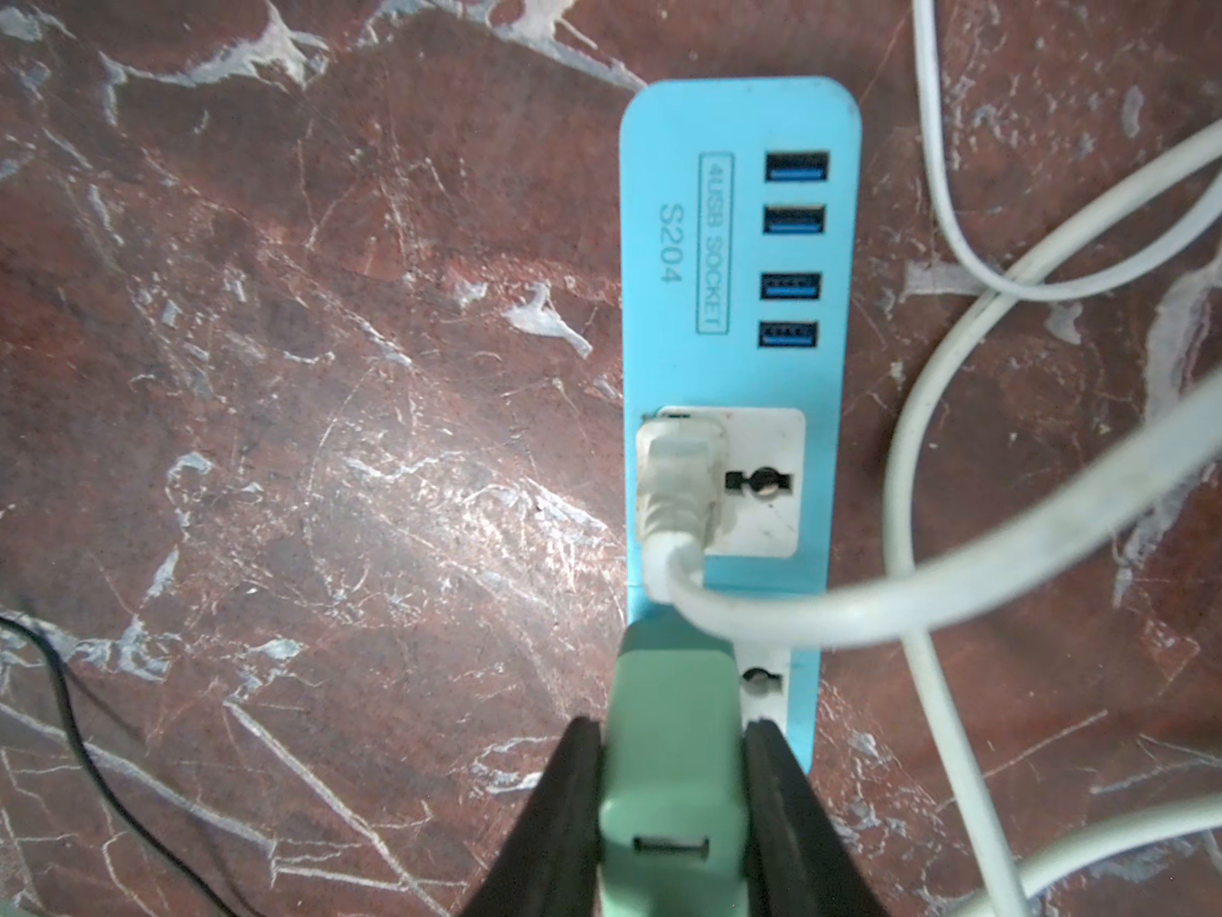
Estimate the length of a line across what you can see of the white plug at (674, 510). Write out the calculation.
Actual size ~ 1.8 cm
Opposite edges: (637, 510), (716, 510)
Apparent size = 716 - 637 = 79 px
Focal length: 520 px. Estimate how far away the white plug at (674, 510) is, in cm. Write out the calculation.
Distance from the camera = focal length * actual size / apparent size = 520 * 1.8 / 79 = 11.8 cm
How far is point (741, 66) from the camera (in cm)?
12.8
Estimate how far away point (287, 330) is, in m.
0.15
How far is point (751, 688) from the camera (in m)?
0.13
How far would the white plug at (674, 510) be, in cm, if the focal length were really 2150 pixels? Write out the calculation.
Distance from the camera = focal length * actual size / apparent size = 2150 * 1.8 / 79 = 49.0 cm
